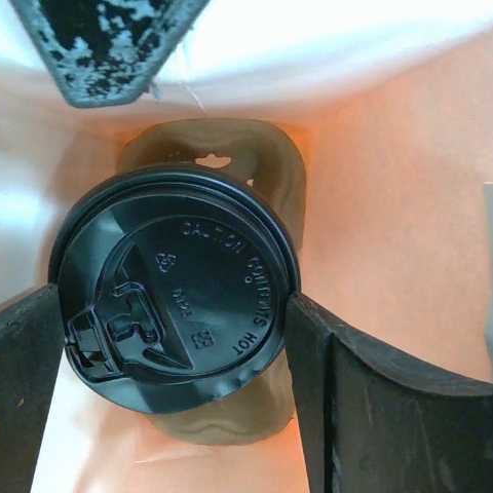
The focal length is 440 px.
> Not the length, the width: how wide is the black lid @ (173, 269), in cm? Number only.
7.6
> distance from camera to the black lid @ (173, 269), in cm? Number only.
13.9
